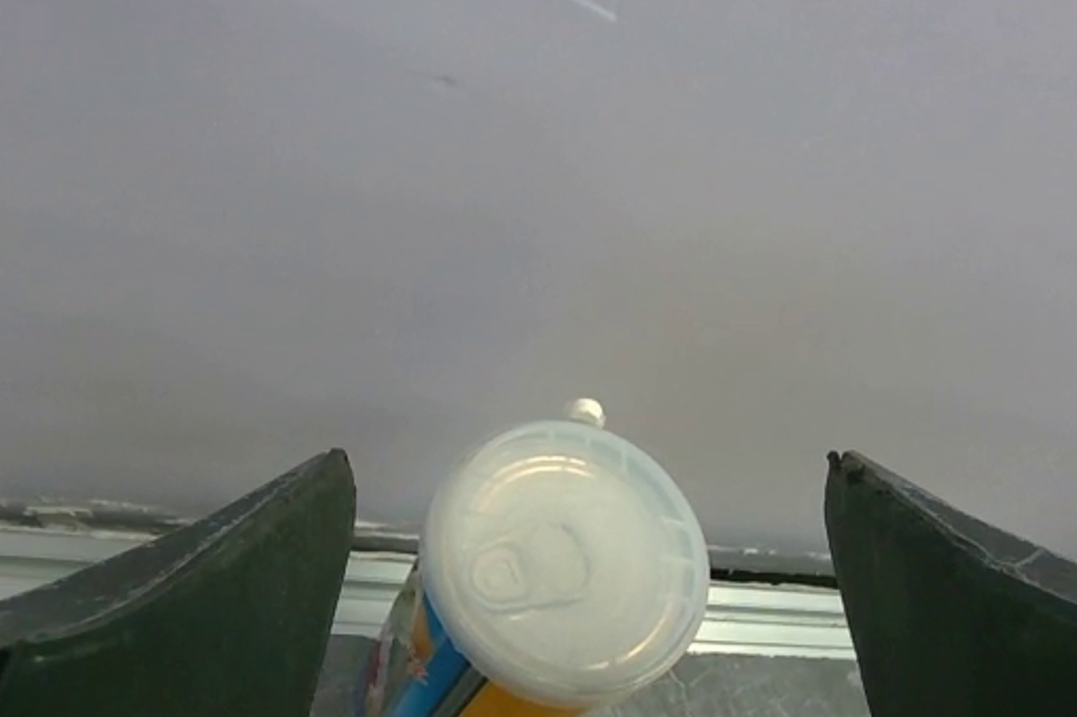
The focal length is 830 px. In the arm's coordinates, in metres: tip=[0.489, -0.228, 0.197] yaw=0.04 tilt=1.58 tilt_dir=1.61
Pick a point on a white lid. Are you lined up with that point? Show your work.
White lid: at (556, 558)
Spot straight below the gripper: (531, 569)
Gap right in the image: about 0.006 m
Gap up in the image: about 0.004 m
Image right, in the arm's axes = (cos(yaw), sin(yaw)) = (cos(0.04), sin(0.04)) = (0.999, 0.040)
Image up, in the arm's axes = (-sin(yaw), cos(yaw)) = (-0.040, 0.999)
Move = gap right * image right + gap up * image up = 0.006 * (0.999, 0.040) + 0.004 * (-0.040, 0.999) = (0.006, 0.004) m
Target = tip + move = (0.489, -0.228) + (0.006, 0.004) = (0.495, -0.224) m
Distance to move = sqrt(0.006^2 + 0.004^2) = 0.007 m
Lined up (within 0.02 m)? 0.007 < 0.02, so yes
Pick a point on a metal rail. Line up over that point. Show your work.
Metal rail: at (808, 616)
Spot straight below the gripper: (531, 569)
Gap right in the image: about 0.197 m
Gap up in the image: about 0.098 m, after correcting for the viewing angle (in raw pixels, the point is below the landing spot)
Image right, in the arm's axes = (cos(yaw), sin(yaw)) = (cos(0.04), sin(0.04)) = (0.999, 0.040)
Image up, in the arm's axes = (-sin(yaw), cos(yaw)) = (-0.040, 0.999)
Move = gap right * image right + gap up * image up = 0.197 * (0.999, 0.040) + 0.098 * (-0.040, 0.999) = (0.193, 0.106) m
Target = tip + move = (0.489, -0.228) + (0.193, 0.106) = (0.682, -0.122) m
Distance to move = sqrt(0.193^2 + 0.106^2) = 0.220 m
Lined up before moving (within 0.02 m)? 0.220 >= 0.02, so no
